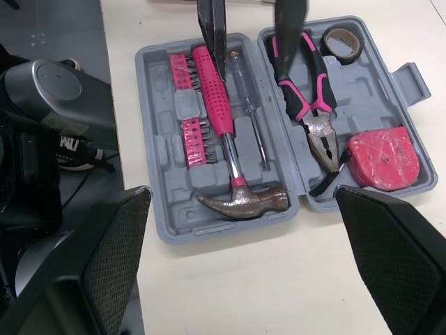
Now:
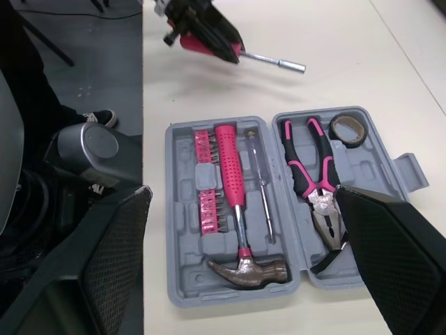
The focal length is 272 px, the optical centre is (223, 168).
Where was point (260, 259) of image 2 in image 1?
[256, 187]
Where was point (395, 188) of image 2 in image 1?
[394, 103]
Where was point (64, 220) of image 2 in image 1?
[29, 169]
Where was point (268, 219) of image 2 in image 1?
[260, 146]
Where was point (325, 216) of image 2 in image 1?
[321, 138]
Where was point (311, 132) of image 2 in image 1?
[302, 49]
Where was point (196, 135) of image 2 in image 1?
[171, 59]
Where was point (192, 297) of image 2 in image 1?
[185, 233]
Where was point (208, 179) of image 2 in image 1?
[190, 108]
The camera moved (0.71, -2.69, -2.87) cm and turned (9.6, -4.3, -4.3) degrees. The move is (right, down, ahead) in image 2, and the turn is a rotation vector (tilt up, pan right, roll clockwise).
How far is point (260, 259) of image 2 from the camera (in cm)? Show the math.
Same point in image 1: (256, 187)
Lens distortion: small
With the camera's turn undone = (256, 187) rotated by (-9.6, 4.3, 4.3) degrees = (275, 238)
Shift in y = 238 - 259 = -21 px
Pixels from centre = 238 - 168 = 70 px
Depth = (focal length · move down - pixels from centre · move ahead) / shift = (272 · (-2.69) - 70 · (-2.87)) / (-21) = (-731.68 - (-200.9)) / (-21) = -530.78 / (-21) = 25.3 cm
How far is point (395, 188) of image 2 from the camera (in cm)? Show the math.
Same point in image 1: (394, 103)
Lens distortion: small
With the camera's turn undone = (394, 103) rotated by (-9.6, 4.3, 4.3) degrees = (423, 162)
Shift in x = 423 - 395 = 28 px
Pixels from centre = 423 - 223 = 200 px
Depth = (focal length · move right - pixels from centre · move ahead) / shift = (272 · 0.71 - 200 · (-2.87)) / 28 = (193.12 - (-574)) / 28 = 767.12 / 28 = 27.4 cm
